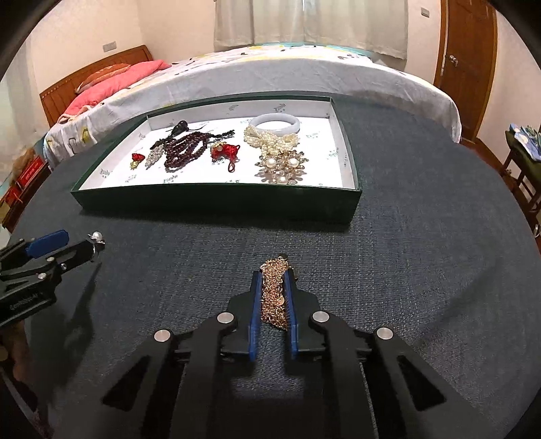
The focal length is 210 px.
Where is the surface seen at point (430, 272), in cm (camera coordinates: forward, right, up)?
(11.9, 11.7, -3.4)

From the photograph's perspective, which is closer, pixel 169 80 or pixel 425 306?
pixel 425 306

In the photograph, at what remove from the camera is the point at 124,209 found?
177mm

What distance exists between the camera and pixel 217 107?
279 mm

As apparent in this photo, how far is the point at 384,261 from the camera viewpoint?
0.130 meters

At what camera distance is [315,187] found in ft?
0.416

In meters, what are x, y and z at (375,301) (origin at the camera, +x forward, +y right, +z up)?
(0.113, 0.064, -0.047)

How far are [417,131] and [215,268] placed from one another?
1.301 ft

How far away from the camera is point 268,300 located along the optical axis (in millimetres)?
115

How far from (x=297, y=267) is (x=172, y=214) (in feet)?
0.386

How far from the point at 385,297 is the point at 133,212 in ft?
0.760

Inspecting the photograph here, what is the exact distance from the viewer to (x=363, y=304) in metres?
0.113

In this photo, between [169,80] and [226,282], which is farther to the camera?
[169,80]

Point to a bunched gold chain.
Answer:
[275,294]

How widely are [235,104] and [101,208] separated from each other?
0.780ft

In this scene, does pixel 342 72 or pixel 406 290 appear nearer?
pixel 406 290

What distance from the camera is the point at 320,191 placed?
0.128 meters

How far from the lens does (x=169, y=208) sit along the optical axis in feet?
0.540
